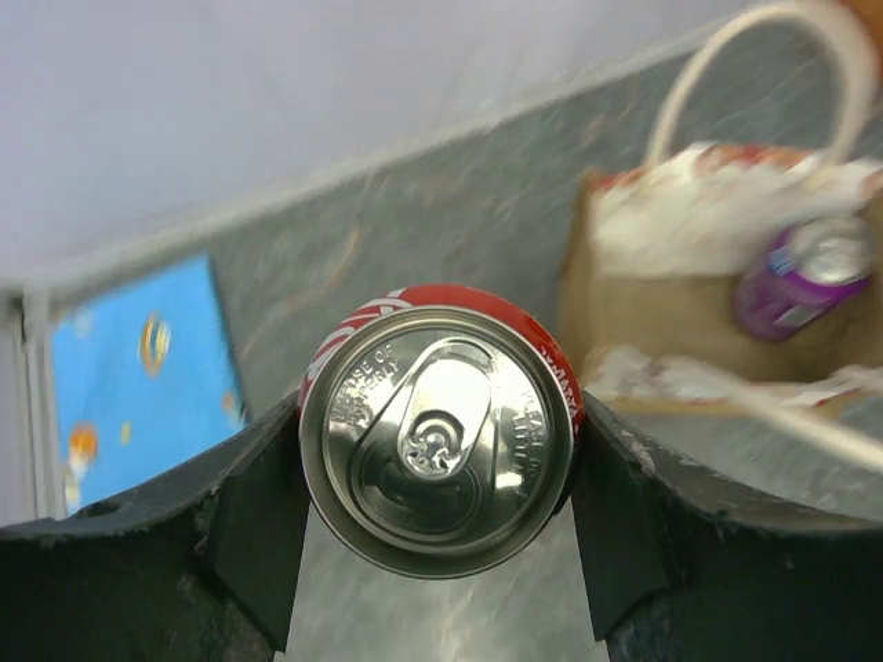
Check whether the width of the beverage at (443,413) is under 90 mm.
Yes.

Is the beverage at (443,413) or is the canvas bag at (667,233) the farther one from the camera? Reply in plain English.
The canvas bag is the more distant one.

